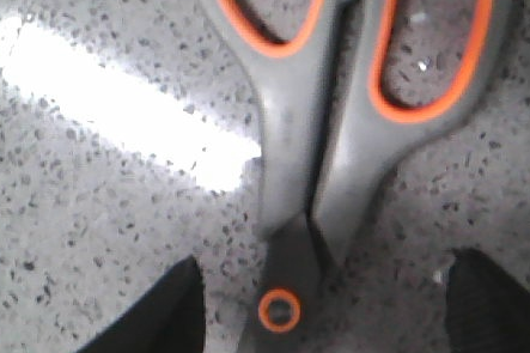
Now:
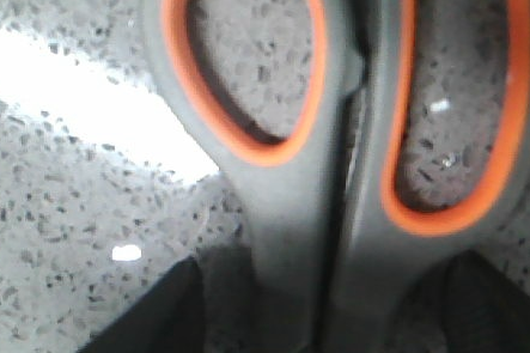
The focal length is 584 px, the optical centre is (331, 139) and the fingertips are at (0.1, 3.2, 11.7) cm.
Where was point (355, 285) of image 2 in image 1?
[342, 162]
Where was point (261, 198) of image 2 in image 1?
[269, 84]
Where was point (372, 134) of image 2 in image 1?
[363, 37]
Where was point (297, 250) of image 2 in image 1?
[296, 129]
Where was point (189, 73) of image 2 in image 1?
out of view
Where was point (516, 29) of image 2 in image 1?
out of view
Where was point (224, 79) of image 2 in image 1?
out of view
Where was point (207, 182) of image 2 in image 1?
[223, 76]
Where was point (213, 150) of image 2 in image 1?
[231, 41]
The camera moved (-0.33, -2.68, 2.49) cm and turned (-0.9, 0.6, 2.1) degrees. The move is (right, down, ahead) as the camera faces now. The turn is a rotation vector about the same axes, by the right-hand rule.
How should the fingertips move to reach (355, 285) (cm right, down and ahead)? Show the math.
Match in image 1: (342, 162)
Lens distortion: small
Corrected for the turn = (342, 162) rotated by (0.9, -0.6, -2.1) degrees = (337, 153)
Shift in y = 153 - 285 = -132 px
Pixels from centre = 153 - 139 = 14 px
Depth = (focal length * move down - pixels from centre * move ahead) / shift = (584 * (-2.68) - 14 * 2.49) / (-132) = (-1565.12 - 34.86) / (-132) = -1599.98 / (-132) = 12.1 cm
Right of the camera = (x - centre x) * depth / focal length = (355 - 331) * 12.1 / 584 = 0.5 cm
Down from the camera = (y - centre y) * depth / focal length = (285 - 139) * 12.1 / 584 = 3.0 cm
Offset = (right, down, depth) - fingertips = (0.5, 3.0, 12.1) - (0.1, 3.2, 11.7) = (0.4, -0.2, 0.4) cm
Between the fingers? yes
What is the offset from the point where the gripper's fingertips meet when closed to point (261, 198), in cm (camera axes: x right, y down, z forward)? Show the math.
Match in image 1: (269, 84)
Lens distortion: small
Corrected for the turn = (269, 84) rotated by (0.9, -0.6, -2.1) degrees = (261, 77)
Shift in y = 77 - 198 = -121 px
Pixels from centre = 77 - 139 = -62 px
Depth = (focal length * move down - pixels from centre * move ahead) / shift = (584 * (-2.68) - (-62) * 2.49) / (-121) = (-1565.12 - (-154.38)) / (-121) = -1410.74 / (-121) = 11.7 cm
Right of the camera = (x - centre x) * depth / focal length = (261 - 331) * 11.7 / 584 = -1.4 cm
Down from the camera = (y - centre y) * depth / focal length = (198 - 139) * 11.7 / 584 = 1.2 cm
Offset = (right, down, depth) - fingertips = (-1.4, 1.2, 11.7) - (0.1, 3.2, 11.7) = (-1.5, -2.0, 0.0) cm
Between the fingers? no
